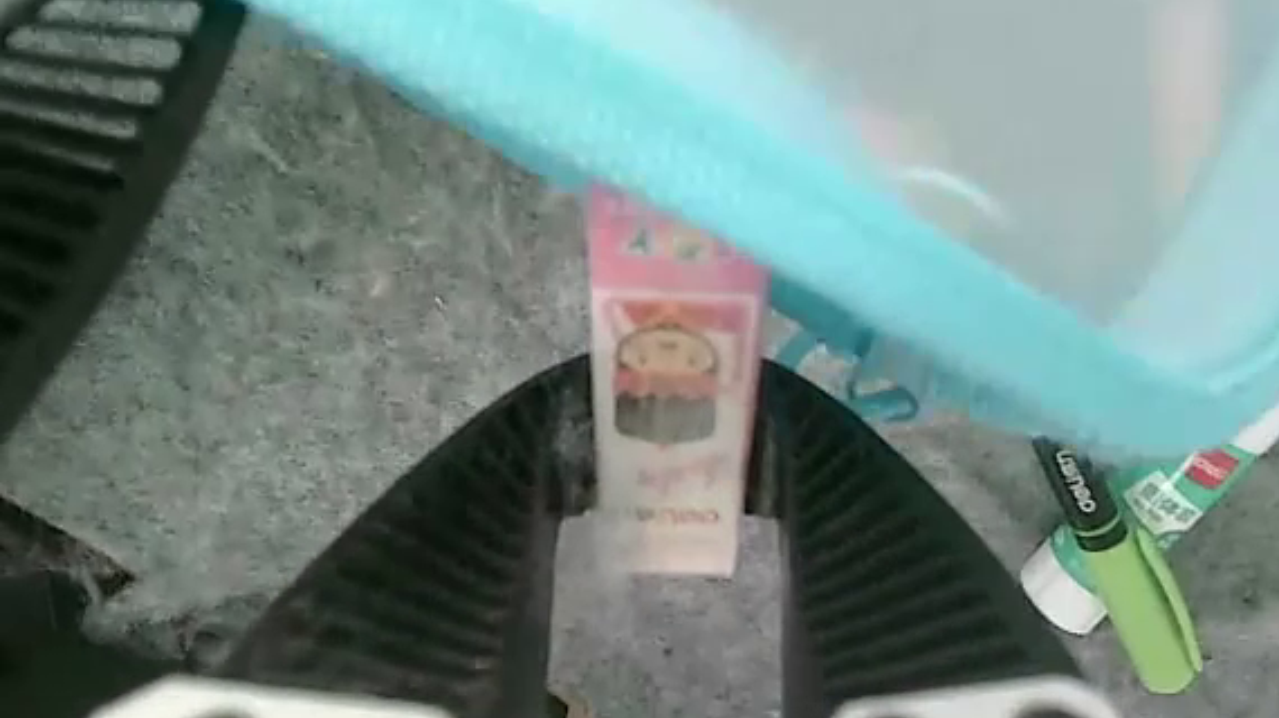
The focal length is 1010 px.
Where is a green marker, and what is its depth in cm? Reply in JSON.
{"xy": [1134, 582], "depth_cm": 21.3}
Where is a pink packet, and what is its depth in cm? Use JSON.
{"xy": [681, 301], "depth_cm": 10.6}
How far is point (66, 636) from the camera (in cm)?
24.0
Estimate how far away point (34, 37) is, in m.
0.09
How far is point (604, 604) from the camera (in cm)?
25.3
